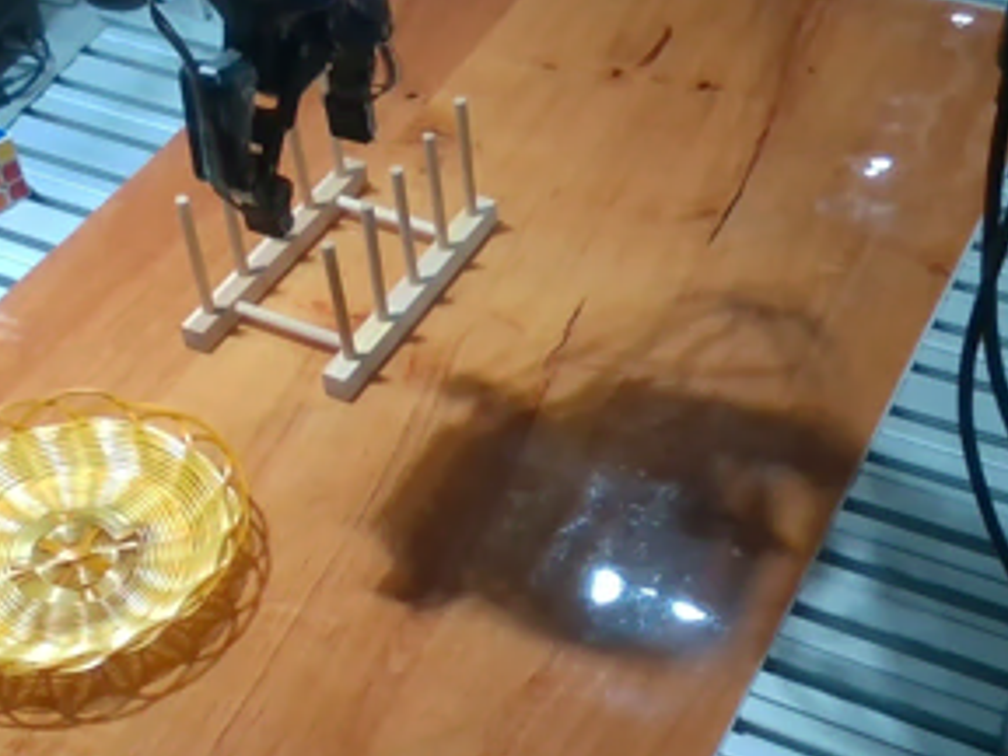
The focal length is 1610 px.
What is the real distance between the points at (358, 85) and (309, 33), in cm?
6.9
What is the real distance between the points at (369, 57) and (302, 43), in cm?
7.5
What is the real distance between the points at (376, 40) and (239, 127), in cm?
12.9
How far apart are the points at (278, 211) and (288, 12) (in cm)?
10.5
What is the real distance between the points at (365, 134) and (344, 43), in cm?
7.4
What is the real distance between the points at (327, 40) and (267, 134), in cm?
5.9
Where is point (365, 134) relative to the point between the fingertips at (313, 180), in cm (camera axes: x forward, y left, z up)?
2.0, -2.5, 2.8
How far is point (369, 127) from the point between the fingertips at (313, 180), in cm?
4.4
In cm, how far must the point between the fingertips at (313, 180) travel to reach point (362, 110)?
4.6
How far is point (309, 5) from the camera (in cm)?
72.0
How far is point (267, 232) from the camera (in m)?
0.795
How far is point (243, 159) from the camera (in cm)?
74.4
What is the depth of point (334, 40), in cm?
77.2
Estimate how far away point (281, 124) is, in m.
0.756
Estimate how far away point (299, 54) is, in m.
0.748
